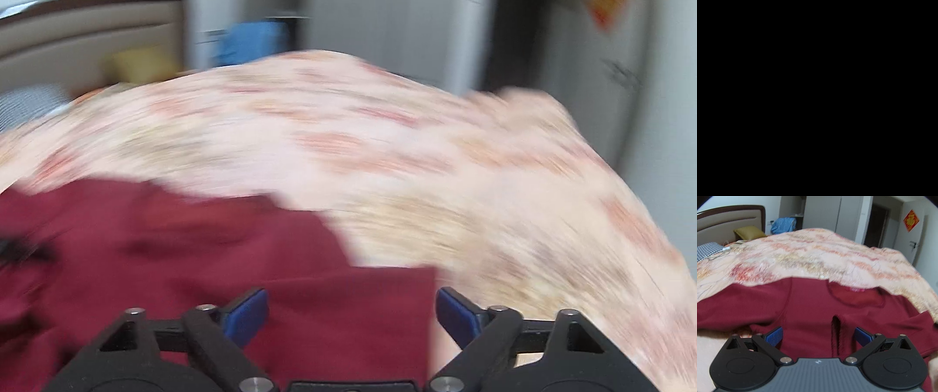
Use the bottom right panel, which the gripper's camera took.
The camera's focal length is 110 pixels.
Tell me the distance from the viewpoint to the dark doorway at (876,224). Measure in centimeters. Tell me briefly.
Approximately 286.7 centimetres.
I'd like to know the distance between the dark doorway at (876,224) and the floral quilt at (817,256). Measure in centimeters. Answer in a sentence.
It comes to 396.3 centimetres.
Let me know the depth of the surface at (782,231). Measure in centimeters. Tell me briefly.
195.1 centimetres from the camera.
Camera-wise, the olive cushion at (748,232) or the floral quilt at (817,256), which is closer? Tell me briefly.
The floral quilt.
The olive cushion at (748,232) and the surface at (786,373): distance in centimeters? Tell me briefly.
~163.7 centimetres
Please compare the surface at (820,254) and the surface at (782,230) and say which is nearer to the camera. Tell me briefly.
Should be the surface at (820,254).
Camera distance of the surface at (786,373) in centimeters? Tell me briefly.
About 4.8 centimetres.
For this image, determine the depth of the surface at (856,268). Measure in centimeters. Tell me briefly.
Close to 45.6 centimetres.
